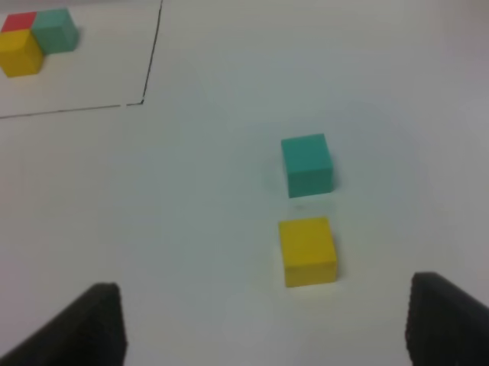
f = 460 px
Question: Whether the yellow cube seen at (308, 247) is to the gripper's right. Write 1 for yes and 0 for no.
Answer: 1

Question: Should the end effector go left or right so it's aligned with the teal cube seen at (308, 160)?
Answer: Right

